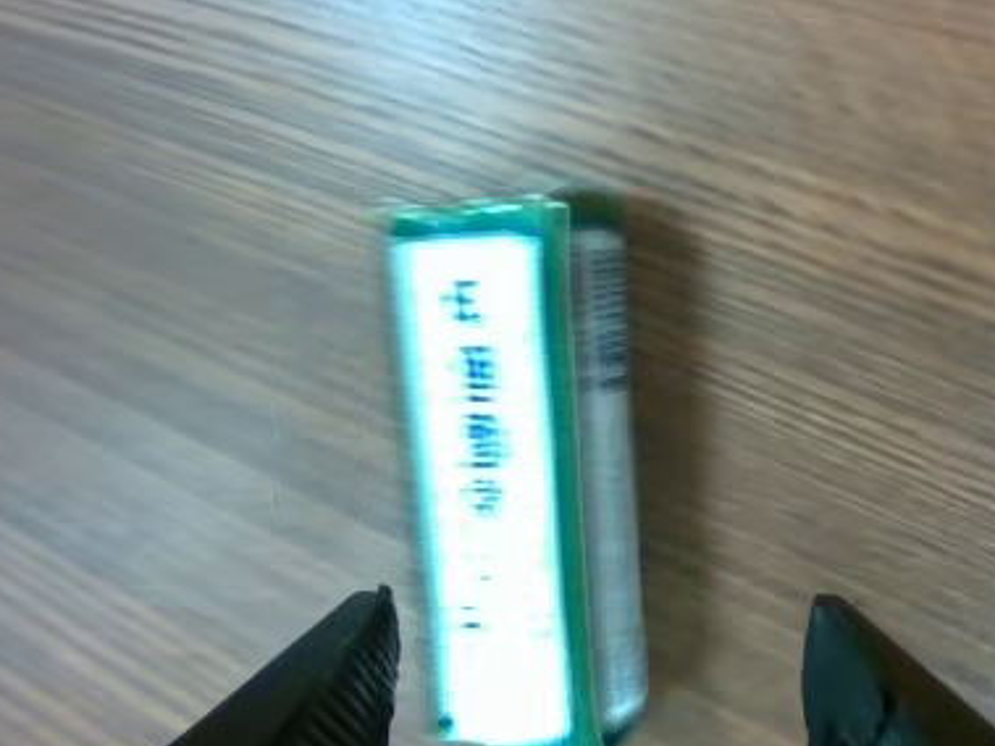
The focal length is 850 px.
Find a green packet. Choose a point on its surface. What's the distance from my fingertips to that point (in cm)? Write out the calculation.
Where the fingertips would meet: pixel (596, 633), depth ≈ 9.5 cm
Green packet: pixel (510, 348), depth ≈ 13.0 cm
Ahead = object depth - fingertip depth = 13.0 - 9.5 = 3.5 cm
Right of the fingertips ≈ -1.3 cm
Down from the fingertips ≈ -3.1 cm
Straight-line distance = √(ahead² + right² + down²) = √(3.5² + (-1.3)² + (-3.1)²) = 4.9 cm
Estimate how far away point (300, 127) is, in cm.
17.6
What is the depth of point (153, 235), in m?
0.192
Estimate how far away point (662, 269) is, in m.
0.154
